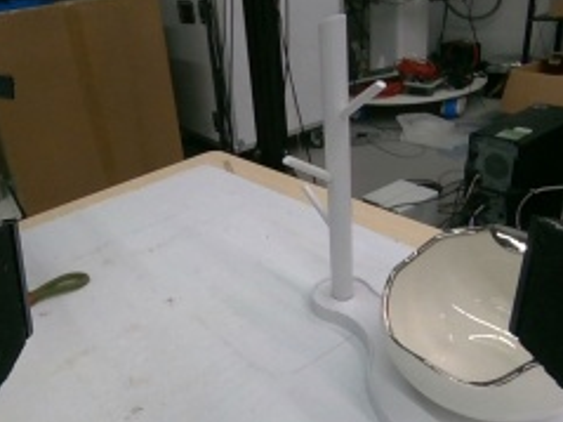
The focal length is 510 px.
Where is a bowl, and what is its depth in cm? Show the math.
Location: (458, 354)
Endpoints: (438, 236), (492, 419)
Size in the image = sqrt((492 - 438)**2 + (419 - 236)**2) = 191 px
Actual size ~ 13.0 cm
Distance from the camera = focal length * actual size / size in the image = 510 * 13.0 / 191 = 34.7 cm
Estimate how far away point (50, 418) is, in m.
0.410
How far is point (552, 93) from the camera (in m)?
2.508
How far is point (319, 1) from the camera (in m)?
2.502
